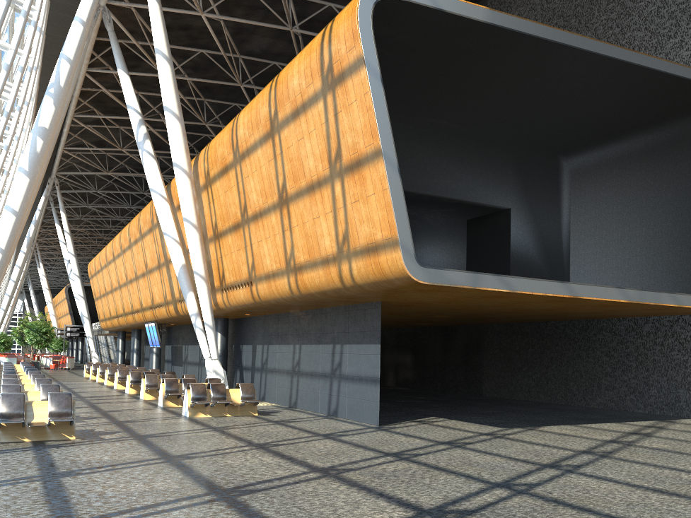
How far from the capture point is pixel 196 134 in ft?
152

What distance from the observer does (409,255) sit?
37.1 feet

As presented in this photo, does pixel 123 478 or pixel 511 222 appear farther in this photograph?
pixel 511 222

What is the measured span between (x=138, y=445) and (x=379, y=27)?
30.3 ft

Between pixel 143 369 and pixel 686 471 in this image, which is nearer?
pixel 686 471

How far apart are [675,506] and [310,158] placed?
9.38m

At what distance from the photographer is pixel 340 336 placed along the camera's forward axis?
1684 centimetres

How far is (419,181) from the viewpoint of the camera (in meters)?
18.9

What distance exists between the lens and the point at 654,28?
21.8m

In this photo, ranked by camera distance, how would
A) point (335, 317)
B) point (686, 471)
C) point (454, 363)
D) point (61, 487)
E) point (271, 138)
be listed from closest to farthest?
1. point (61, 487)
2. point (686, 471)
3. point (271, 138)
4. point (335, 317)
5. point (454, 363)

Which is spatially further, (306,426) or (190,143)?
(190,143)

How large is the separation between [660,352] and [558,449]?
33.8 feet

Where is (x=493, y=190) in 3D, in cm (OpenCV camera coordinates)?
(473, -217, 2033)

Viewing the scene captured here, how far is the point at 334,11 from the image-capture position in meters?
30.9

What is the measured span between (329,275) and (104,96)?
101 ft

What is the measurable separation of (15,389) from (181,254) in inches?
363

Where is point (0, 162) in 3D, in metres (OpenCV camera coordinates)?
(-9.05, -2.50, 16.66)

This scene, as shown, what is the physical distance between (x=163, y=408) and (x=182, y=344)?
1400 centimetres

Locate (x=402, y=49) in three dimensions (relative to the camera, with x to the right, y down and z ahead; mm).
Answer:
(1218, -4436, 13833)

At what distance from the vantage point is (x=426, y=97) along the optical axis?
54.3 feet

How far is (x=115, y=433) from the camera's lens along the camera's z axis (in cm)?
1244

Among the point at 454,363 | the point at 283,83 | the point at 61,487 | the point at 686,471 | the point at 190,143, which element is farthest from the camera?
the point at 190,143

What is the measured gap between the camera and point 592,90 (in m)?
16.4
